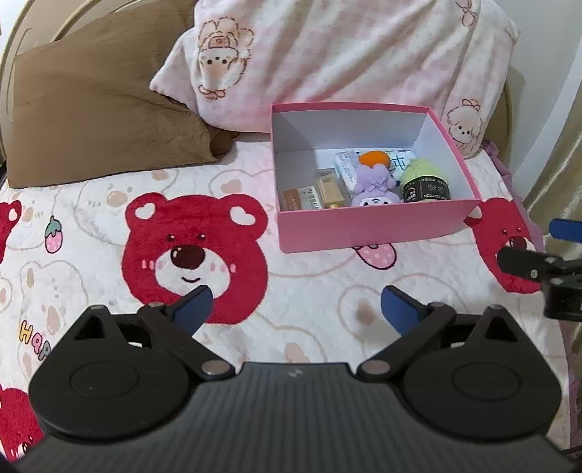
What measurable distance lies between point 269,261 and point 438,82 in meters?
0.43

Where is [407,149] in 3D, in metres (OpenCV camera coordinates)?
(0.224, -0.166, 0.475)

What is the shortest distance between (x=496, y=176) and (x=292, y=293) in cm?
50.4

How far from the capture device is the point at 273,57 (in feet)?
1.19

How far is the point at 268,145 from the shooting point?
1.618 feet

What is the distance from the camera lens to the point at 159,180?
44.4cm

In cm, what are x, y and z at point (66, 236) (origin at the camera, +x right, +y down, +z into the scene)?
(-41.4, 0.5, 37.8)

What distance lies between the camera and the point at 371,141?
1.561ft

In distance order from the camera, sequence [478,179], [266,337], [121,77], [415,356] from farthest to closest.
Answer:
[478,179], [121,77], [266,337], [415,356]

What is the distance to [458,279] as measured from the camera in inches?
14.35

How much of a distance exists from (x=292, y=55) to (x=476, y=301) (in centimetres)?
48.3

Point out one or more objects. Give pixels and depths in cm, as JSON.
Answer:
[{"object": "bear-print blanket", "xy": [109, 218], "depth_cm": 40.5}, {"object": "purple plush", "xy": [372, 184], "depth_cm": 39.8}, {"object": "pillows", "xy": [328, 61], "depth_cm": 38.2}, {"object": "pink box", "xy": [375, 228], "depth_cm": 35.1}]

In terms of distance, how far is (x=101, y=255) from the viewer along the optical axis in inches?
14.51

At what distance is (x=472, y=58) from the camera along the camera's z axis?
0.35m

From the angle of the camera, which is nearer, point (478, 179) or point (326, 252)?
point (326, 252)

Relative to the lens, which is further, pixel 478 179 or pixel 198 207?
pixel 478 179

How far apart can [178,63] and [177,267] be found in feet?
1.08

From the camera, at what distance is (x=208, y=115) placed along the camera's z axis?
418 millimetres
